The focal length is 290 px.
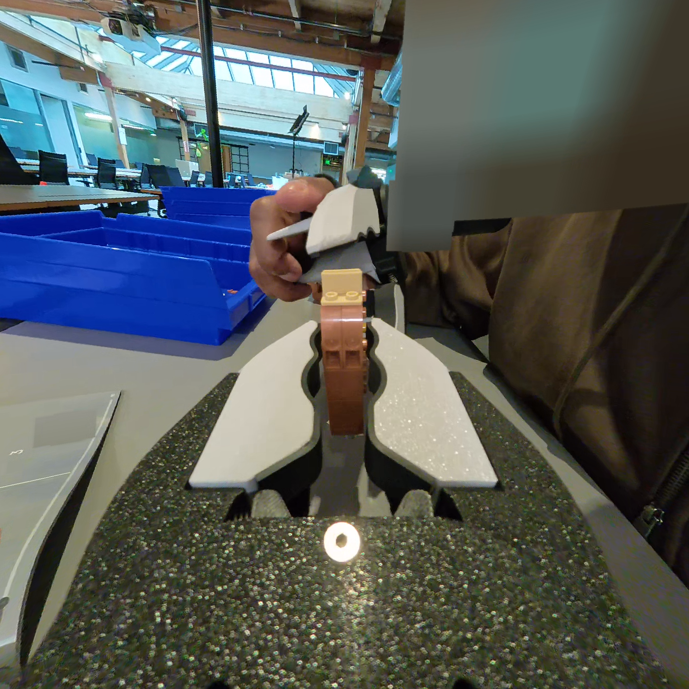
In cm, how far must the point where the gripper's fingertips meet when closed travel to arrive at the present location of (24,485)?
19.9

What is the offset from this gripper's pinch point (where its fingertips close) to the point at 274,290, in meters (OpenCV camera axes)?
(-0.055, -0.033, 0.085)

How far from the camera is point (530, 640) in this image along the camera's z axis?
0.040 m

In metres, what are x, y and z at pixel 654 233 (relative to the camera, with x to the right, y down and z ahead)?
(0.215, -0.077, 0.200)

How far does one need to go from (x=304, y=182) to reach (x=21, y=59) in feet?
28.483

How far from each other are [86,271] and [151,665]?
36.5 cm

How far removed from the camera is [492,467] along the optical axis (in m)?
0.066

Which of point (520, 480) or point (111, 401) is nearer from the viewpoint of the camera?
point (520, 480)

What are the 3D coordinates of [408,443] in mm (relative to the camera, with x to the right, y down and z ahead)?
(16, 24, 71)

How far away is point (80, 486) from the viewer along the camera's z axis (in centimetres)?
17.7

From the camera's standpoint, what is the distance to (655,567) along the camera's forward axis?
17.4 centimetres

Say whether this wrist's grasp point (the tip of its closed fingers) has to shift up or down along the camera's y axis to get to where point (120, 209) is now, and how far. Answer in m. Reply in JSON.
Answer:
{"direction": "up", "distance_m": 1.116}

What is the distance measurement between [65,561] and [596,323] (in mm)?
374

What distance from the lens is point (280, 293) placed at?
0.755 feet

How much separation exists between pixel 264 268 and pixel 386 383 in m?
0.142

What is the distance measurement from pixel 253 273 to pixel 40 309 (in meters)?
0.290

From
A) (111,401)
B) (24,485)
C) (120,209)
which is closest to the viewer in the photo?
(24,485)

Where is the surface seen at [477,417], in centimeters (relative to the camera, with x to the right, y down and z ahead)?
(3.6, 2.0, 7.8)

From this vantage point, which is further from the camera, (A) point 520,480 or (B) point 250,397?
(B) point 250,397

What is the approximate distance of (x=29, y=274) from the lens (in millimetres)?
299

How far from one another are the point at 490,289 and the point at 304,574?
39.1 centimetres

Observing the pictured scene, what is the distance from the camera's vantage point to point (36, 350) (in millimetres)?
292

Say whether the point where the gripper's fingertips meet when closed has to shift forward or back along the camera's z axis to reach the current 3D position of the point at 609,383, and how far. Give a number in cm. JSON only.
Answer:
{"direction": "forward", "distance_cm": 7.5}

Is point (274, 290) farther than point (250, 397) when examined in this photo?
Yes

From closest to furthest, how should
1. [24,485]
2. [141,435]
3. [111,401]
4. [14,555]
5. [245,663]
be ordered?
1. [245,663]
2. [14,555]
3. [24,485]
4. [141,435]
5. [111,401]

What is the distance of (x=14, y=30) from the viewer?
465.5 cm

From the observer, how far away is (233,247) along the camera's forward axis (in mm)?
469
